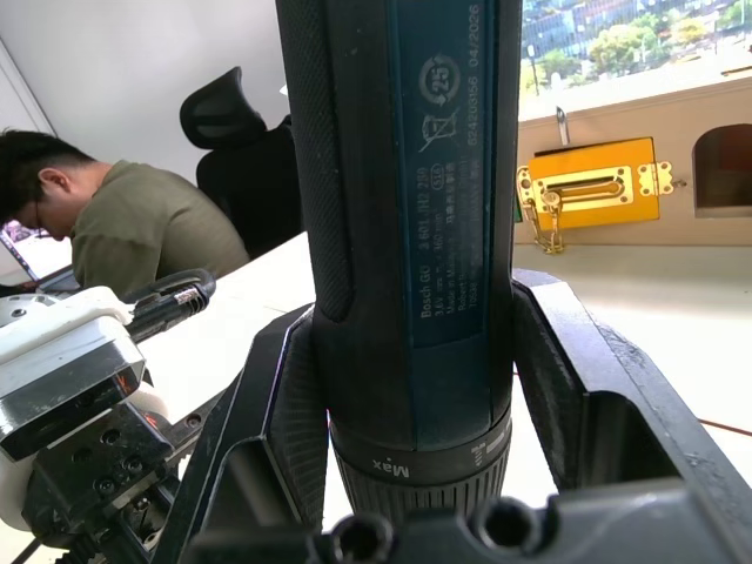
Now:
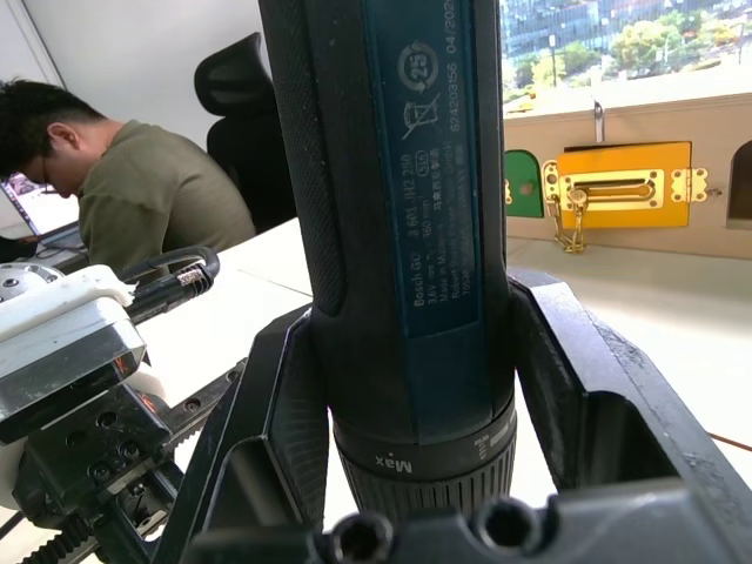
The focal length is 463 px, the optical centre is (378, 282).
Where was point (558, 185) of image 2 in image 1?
[532, 189]
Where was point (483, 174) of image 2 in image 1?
on the gripper
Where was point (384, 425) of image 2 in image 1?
on the gripper
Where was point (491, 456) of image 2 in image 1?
on the gripper
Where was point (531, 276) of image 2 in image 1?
on the gripper
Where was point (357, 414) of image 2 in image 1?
on the gripper
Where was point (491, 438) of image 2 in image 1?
on the gripper
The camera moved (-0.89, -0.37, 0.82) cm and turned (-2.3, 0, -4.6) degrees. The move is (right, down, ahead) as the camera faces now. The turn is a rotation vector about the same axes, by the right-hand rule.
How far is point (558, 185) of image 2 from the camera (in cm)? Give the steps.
In image 1: (532, 189)
Lens distortion: small
With the camera's turn undone = (532, 189) rotated by (2.3, 0, 4.6) degrees = (541, 182)
Parallax in x = 541 - 558 = -17 px
Pixels from centre = 541 - 378 = 163 px
Depth = (focal length * move right - pixels from centre * move ahead) / parallax = (463 * (-0.89) - 163 * 0.82) / (-17) = (-412.07 - 133.66) / (-17) = -545.73 / (-17) = 32.1 cm
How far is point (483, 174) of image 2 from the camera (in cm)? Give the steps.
In image 1: it moves with the camera, so can't triangulate
Depth by eye: about 6.7 cm
